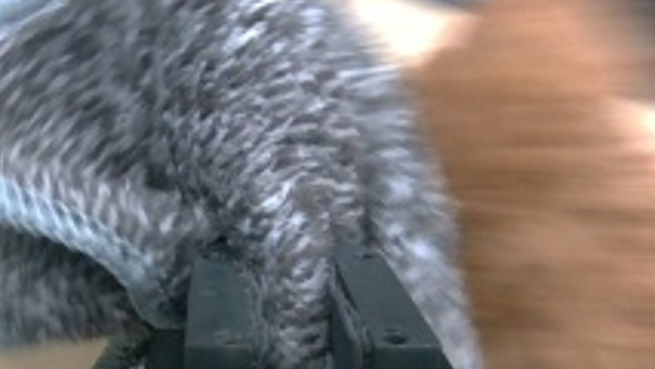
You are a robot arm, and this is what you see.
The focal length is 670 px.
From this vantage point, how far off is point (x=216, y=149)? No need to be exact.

Close to 10 cm.

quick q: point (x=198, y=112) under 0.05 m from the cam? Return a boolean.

false

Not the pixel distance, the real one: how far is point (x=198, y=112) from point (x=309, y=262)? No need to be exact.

Roughly 3 cm in a straight line.

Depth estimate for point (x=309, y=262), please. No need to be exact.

Somewhere near 9 cm.

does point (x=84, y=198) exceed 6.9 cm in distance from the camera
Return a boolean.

true

